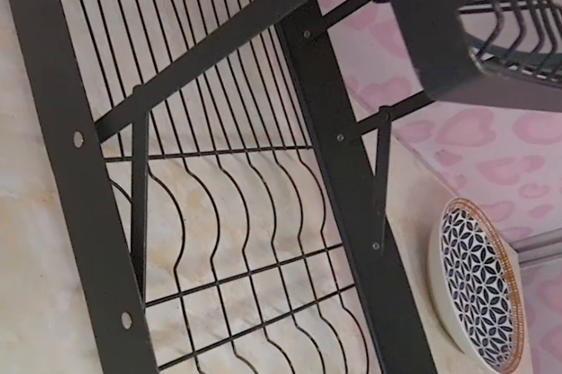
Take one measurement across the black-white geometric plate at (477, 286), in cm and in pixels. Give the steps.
Actual size ≈ 19.2 cm
Edge pixels: (460, 197), (485, 364)
Apparent size = √((485 − 460)² + (364 − 197)²) = 169 px
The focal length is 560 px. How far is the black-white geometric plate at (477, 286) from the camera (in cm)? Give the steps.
Distance from the camera = focal length × actual size ÷ apparent size = 560 × 19.2 ÷ 169 = 63.6 cm
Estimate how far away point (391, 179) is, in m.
0.660
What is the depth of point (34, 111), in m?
0.355
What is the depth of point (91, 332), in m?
0.339
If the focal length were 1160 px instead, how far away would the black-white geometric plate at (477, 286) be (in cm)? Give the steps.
Distance from the camera = focal length × actual size ÷ apparent size = 1160 × 19.2 ÷ 169 = 131.8 cm
